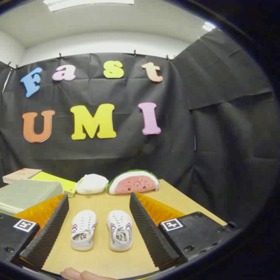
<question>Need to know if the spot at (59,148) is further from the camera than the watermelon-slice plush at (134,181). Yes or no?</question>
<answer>yes</answer>
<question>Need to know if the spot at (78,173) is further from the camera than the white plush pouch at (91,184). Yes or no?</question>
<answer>yes</answer>
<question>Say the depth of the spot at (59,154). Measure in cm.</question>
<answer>78.1 cm</answer>
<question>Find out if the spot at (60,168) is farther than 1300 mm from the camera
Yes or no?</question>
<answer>no</answer>
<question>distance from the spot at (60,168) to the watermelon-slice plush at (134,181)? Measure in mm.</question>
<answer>588 mm</answer>
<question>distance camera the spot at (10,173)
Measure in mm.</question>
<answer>588 mm</answer>
